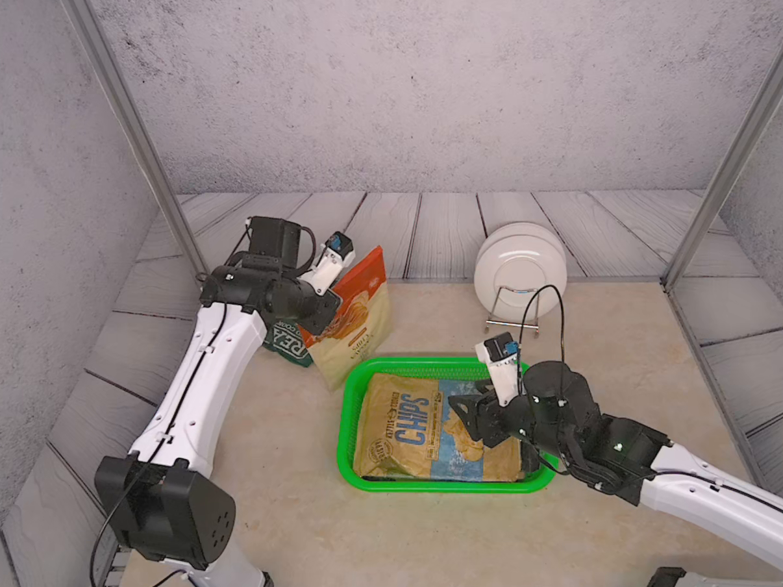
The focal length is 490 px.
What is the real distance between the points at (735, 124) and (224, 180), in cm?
104.3
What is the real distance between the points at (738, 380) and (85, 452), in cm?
126.0
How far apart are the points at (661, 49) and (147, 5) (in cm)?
87.5
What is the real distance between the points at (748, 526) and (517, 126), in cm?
76.8
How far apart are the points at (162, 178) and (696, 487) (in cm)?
107.2
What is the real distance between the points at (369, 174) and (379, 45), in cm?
25.7
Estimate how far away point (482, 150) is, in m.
1.00
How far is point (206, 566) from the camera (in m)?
0.47
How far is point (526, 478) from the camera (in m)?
0.81
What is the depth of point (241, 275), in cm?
55.5
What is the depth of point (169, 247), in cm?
111.8
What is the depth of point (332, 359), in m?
0.91
